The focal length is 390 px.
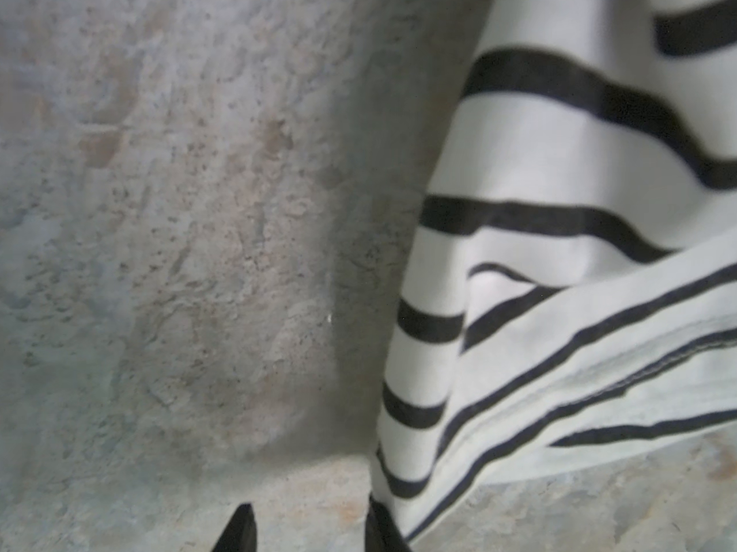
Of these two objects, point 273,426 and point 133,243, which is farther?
point 273,426

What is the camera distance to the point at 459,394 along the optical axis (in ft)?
0.344

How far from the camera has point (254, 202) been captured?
84 mm

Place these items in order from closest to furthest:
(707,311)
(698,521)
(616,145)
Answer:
(616,145) → (707,311) → (698,521)

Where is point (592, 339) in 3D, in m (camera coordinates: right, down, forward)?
(0.057, 0.016, 0.111)

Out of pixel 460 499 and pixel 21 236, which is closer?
pixel 21 236

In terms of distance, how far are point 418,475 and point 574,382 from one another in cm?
5.6

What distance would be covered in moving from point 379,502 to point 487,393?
0.039 m

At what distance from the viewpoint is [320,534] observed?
120 mm

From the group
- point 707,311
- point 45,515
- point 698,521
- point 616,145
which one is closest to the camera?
point 616,145

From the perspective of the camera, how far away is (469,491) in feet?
0.399

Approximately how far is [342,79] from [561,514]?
152 millimetres

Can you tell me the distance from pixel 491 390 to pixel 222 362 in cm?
7.1

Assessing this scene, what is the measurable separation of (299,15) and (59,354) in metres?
0.088

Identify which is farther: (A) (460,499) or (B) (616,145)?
(A) (460,499)

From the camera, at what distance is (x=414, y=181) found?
0.093 m

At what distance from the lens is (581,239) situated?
77 mm

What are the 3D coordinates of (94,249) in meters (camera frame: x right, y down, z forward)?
(-0.060, -0.005, 0.077)

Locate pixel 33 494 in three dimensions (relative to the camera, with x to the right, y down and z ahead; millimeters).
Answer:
(-90, 55, 90)

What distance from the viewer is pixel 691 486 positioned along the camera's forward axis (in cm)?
15.8

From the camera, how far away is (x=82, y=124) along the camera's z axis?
0.231 ft

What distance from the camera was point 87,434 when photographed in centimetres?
8.9
